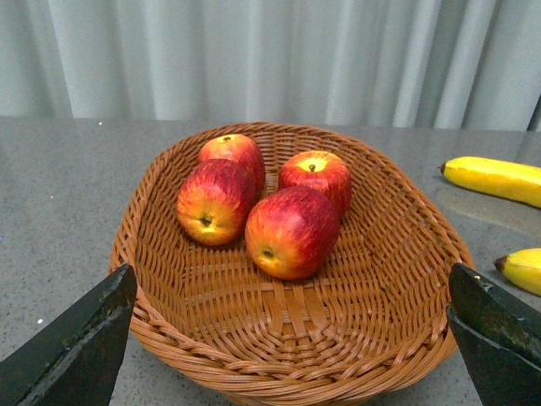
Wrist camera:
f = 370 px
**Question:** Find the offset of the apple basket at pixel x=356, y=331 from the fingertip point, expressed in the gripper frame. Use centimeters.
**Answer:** 6.2cm to the right, 13.9cm down, 9.3cm forward

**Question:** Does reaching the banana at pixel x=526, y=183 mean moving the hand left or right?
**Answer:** right

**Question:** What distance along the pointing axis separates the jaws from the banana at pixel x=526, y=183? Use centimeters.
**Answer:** around 28.8cm

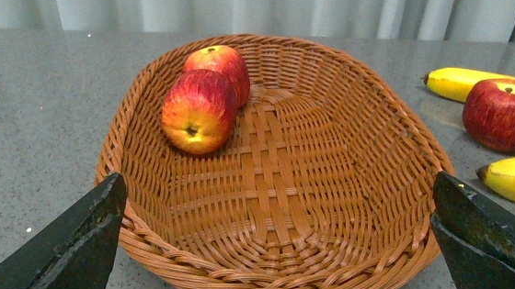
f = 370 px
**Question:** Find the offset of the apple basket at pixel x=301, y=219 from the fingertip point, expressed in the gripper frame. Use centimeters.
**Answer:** 3.5cm to the right, 13.9cm down, 11.1cm forward

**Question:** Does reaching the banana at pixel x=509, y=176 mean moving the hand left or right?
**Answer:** right

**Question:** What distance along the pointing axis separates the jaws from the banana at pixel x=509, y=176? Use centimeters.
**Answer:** around 15.0cm

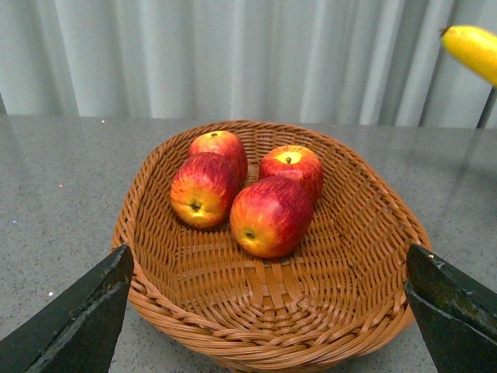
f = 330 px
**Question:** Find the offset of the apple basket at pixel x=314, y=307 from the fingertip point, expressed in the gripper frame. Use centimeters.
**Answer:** 5.2cm to the right, 13.9cm down, 9.0cm forward

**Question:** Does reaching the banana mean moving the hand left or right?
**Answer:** right

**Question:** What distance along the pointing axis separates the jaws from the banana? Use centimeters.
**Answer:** around 28.3cm

